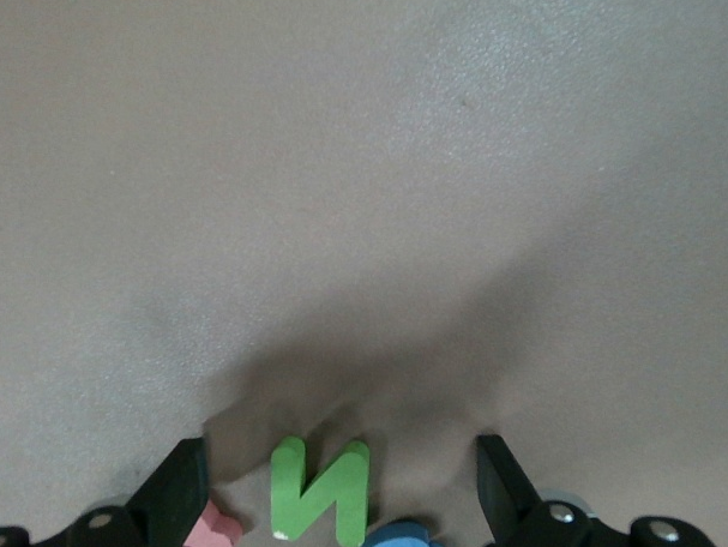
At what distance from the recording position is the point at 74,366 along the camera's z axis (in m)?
0.152

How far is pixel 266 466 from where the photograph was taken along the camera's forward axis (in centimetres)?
15.0

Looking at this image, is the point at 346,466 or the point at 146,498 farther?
the point at 346,466

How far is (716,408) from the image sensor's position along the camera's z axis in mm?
135

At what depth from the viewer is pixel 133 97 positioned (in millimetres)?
140

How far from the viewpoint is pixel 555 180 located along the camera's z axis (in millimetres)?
132

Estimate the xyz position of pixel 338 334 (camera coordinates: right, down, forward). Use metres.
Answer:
(-0.008, 0.019, 0.143)

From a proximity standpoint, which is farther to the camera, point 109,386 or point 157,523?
point 109,386

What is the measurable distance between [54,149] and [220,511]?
0.127m

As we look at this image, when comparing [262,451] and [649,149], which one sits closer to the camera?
[649,149]

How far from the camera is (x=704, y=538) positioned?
9.2cm

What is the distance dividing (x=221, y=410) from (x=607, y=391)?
0.394ft

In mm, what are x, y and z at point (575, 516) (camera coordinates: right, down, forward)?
(47, 54, 100)

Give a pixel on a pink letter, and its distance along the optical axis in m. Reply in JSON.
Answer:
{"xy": [212, 534], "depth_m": 0.146}

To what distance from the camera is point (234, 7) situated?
0.441 feet

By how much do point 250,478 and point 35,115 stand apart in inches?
5.21

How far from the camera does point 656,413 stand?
0.448 feet

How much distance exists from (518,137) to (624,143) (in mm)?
29
